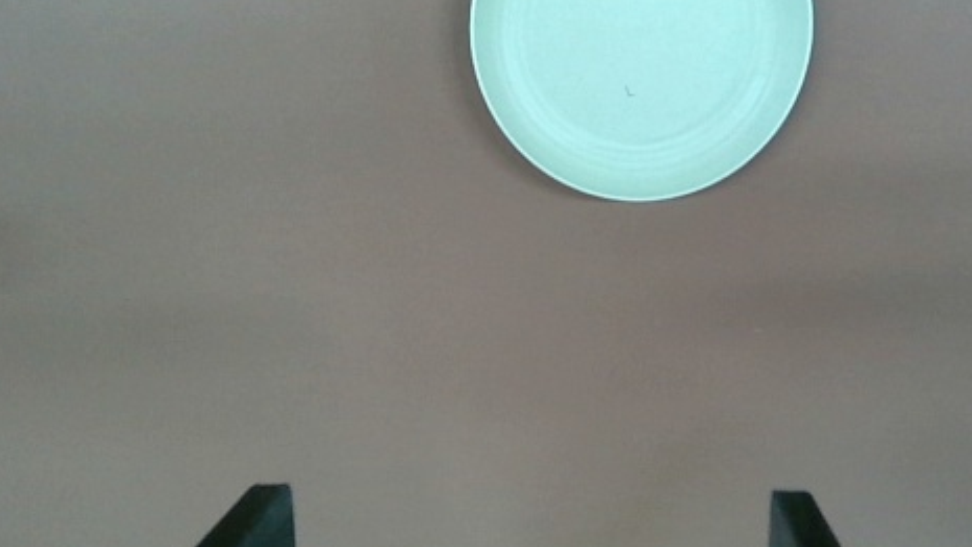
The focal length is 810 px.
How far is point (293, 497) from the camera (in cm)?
62.2
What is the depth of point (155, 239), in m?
0.573
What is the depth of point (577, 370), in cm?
60.3
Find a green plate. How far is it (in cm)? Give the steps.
Position in the image: (644, 13)
Edges: (471, 26), (812, 26)
Span in the image = 812 - 471 = 341 px
Actual span ≈ 22.5 cm
Distance = focal length × actual span / span in the image = 810 × 22.5 / 341 = 53.4 cm
